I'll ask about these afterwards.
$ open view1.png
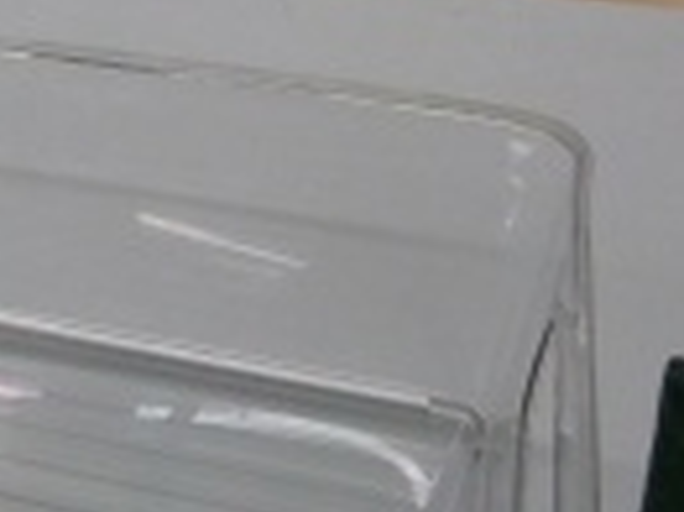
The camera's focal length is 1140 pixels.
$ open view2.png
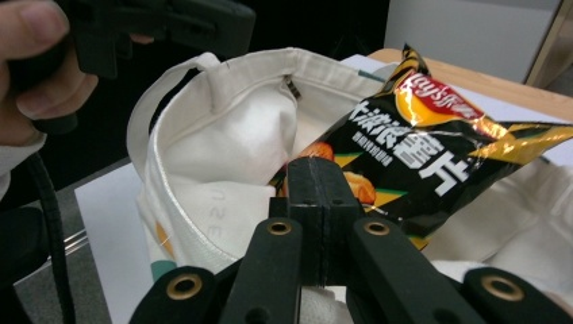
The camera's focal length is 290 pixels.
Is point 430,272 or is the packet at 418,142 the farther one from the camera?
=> packet at 418,142
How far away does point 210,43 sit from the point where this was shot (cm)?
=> 15.4
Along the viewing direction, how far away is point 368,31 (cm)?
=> 141.4
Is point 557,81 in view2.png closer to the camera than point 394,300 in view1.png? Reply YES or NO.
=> NO.
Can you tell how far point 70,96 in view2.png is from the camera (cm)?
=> 16.3
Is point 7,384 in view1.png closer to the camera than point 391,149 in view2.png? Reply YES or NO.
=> NO.
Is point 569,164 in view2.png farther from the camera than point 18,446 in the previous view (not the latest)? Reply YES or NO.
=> YES.
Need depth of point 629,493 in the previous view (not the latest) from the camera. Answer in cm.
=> 25.7
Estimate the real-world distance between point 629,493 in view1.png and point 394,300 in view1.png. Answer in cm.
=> 7.4
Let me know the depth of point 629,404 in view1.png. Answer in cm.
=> 27.8
